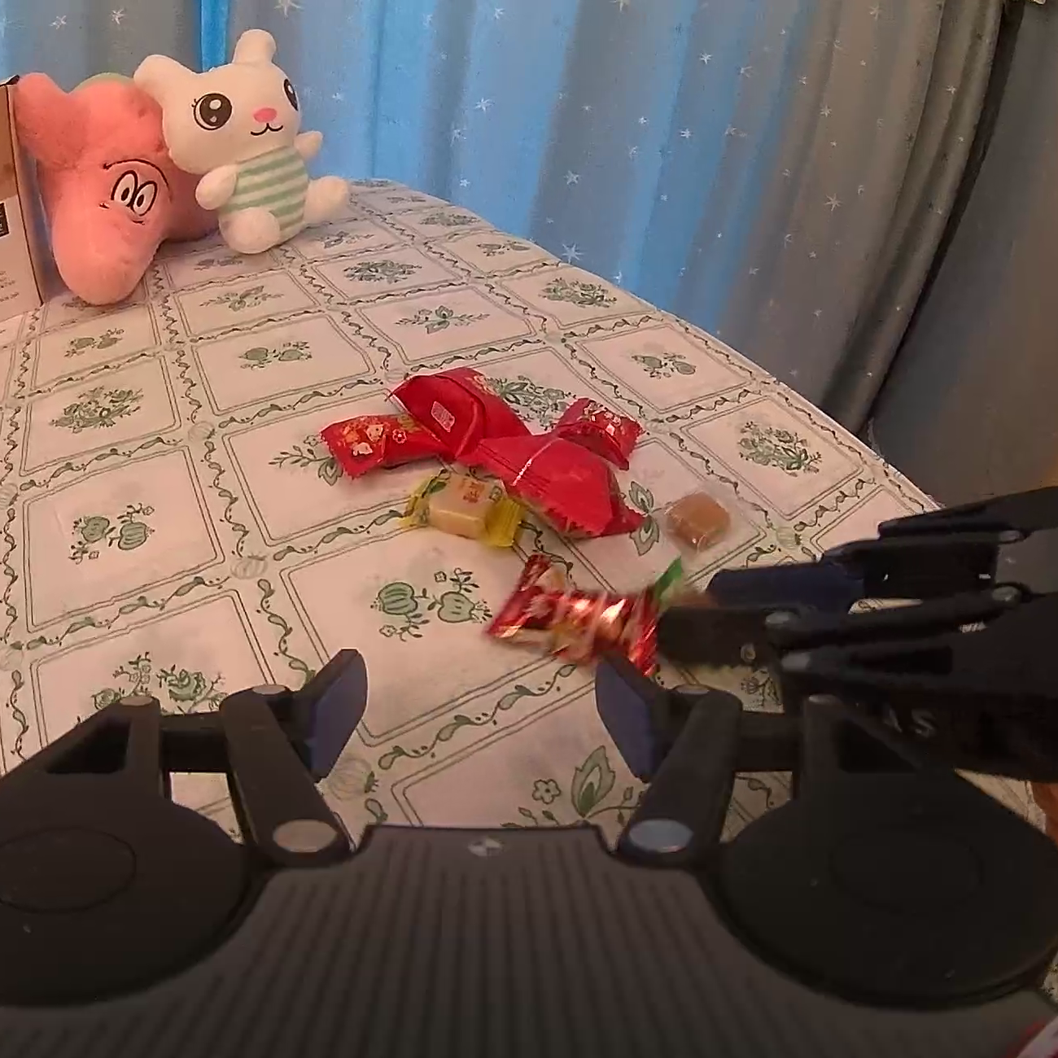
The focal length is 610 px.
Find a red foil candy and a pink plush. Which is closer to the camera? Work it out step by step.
Red foil candy: at (609, 435), depth ≈ 25.9 cm
Pink plush: at (112, 189), depth ≈ 33.5 cm
Comparison: 25.9 < 33.5
Answer: red foil candy
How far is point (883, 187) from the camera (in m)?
0.739
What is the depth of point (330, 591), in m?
0.203
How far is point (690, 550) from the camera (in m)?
0.235
